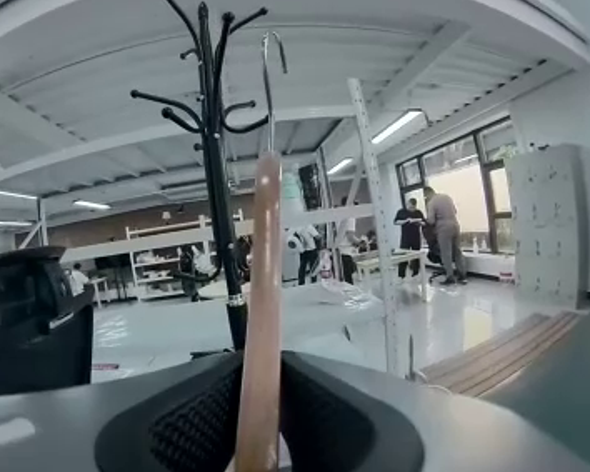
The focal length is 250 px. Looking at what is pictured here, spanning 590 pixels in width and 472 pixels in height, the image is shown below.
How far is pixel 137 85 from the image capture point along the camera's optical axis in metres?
1.83

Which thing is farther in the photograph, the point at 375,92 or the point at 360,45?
the point at 375,92

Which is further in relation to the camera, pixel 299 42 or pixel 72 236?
pixel 72 236

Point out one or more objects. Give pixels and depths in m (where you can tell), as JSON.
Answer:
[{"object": "rack", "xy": [215, 170], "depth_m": 0.517}, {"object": "hanger", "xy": [255, 362]}]

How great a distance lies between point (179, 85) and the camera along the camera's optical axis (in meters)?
2.03

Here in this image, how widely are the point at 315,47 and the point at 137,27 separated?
143.2cm

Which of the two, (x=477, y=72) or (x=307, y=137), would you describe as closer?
(x=307, y=137)

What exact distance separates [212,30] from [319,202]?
1342mm

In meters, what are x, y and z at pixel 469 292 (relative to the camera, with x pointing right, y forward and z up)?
(2.599, 3.355, -0.846)

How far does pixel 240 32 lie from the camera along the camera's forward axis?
1537 mm

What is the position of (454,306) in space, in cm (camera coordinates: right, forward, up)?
(212.9, 304.4, -93.3)

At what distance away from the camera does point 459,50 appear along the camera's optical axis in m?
2.01

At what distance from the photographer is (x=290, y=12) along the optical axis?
4.718 ft

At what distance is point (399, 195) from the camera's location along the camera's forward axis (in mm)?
4805

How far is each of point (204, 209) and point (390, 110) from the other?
3416 mm

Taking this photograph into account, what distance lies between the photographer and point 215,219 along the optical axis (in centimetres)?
52.3

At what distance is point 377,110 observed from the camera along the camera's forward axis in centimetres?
303.8

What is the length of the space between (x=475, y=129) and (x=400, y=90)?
85.00 inches
